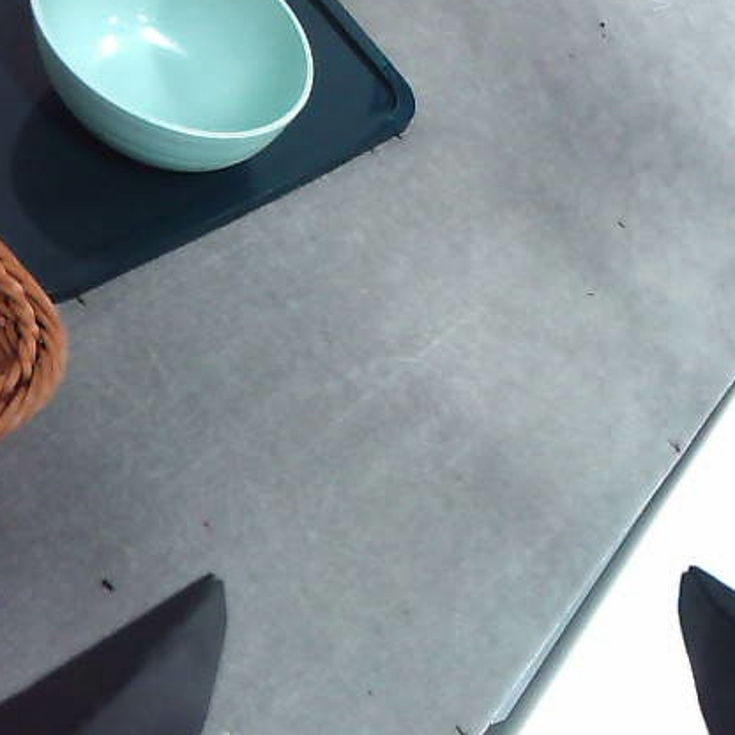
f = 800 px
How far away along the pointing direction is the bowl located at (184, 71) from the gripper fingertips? Approx. 34.0 centimetres.
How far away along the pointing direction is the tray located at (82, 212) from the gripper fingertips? Approx. 25.9 centimetres.
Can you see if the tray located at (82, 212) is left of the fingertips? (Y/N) Y
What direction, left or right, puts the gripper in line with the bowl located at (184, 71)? For the bowl located at (184, 71), it's left.
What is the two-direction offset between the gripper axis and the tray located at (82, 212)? It's 16.6 centimetres left and 2.4 centimetres up in the gripper's frame.
